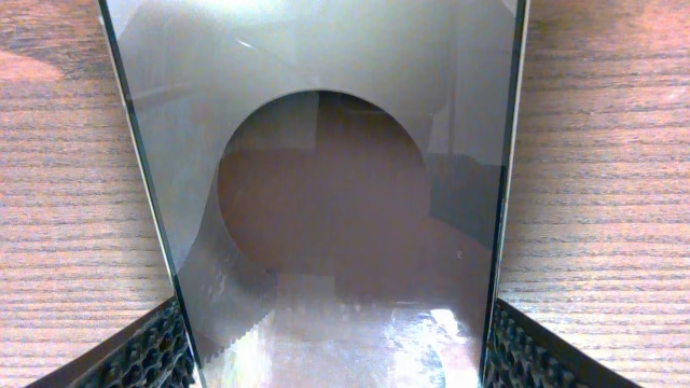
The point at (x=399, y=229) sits 0.087 m from the camera.
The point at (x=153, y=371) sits 0.073 m from the camera.
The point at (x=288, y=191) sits 0.084 m from the camera.
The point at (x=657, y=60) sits 0.073 m from the camera.
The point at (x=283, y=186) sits 0.084 m from the camera.
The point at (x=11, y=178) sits 0.086 m from the camera.
